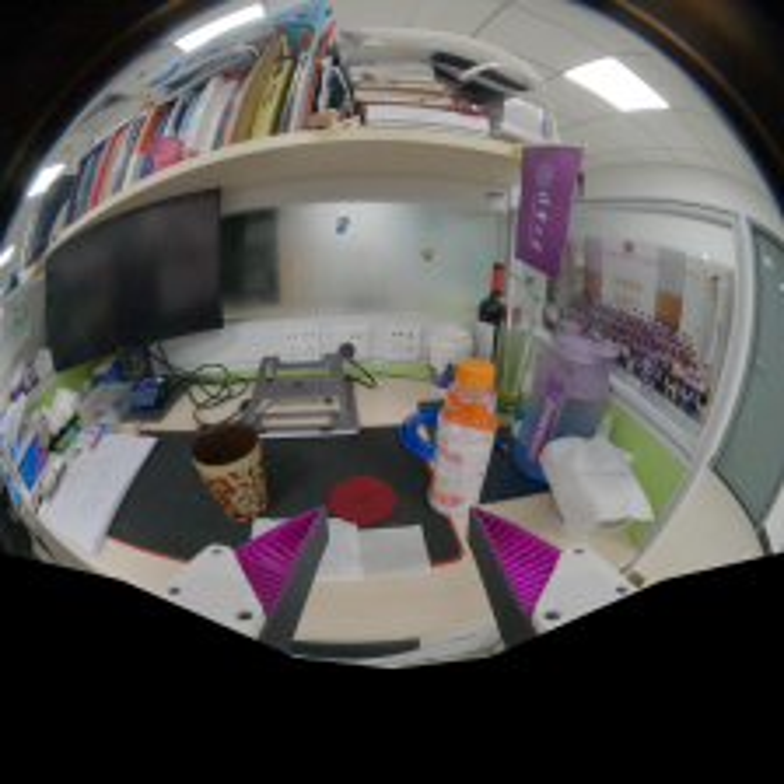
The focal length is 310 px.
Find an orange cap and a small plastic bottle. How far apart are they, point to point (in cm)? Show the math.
Orange cap: at (477, 372), depth: about 27.2 cm
Small plastic bottle: at (467, 421), depth: about 28.7 cm
Gap in the image plane: about 4.7 cm
Depth gap = 28.7 - 27.2 = 1.5 cm
Total distance = sqrt(gap in the image plane^2 + depth gap^2) = sqrt(4.7^2 + 1.5^2) = 4.9 cm
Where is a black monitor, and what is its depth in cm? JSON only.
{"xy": [152, 274], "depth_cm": 45.3}
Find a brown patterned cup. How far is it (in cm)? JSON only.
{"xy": [225, 446], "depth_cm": 34.2}
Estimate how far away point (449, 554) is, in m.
0.300
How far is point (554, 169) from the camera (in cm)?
26.9
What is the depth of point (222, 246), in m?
0.563
